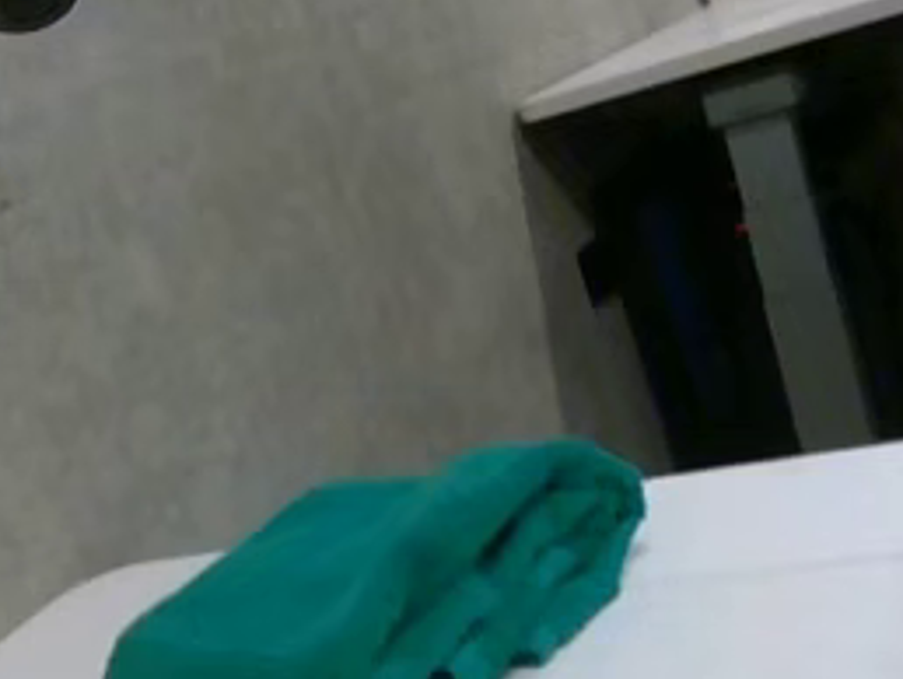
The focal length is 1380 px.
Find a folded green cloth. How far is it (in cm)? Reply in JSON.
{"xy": [397, 596], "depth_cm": 53.5}
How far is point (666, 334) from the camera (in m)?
1.93
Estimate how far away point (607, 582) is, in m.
0.61
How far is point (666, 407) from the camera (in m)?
1.96
